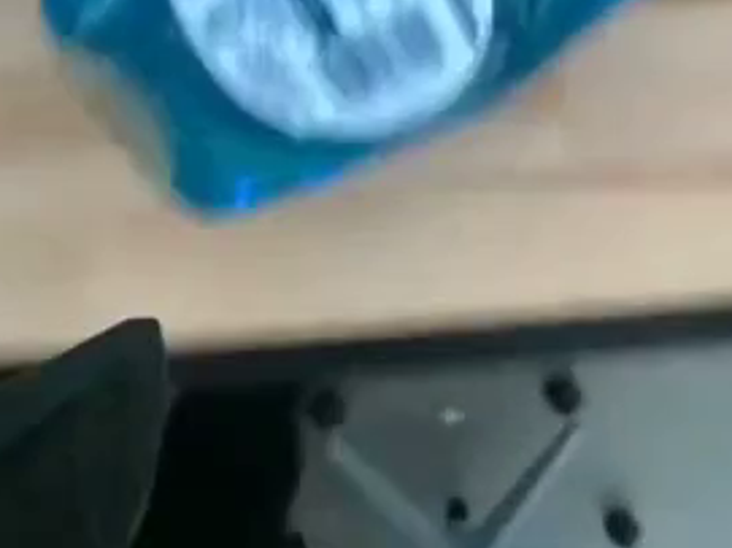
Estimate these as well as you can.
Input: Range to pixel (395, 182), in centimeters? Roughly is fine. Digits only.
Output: 24
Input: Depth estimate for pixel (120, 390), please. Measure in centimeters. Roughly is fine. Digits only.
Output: 9
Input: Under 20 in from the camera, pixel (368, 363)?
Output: yes
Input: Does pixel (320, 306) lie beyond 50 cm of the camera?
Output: no
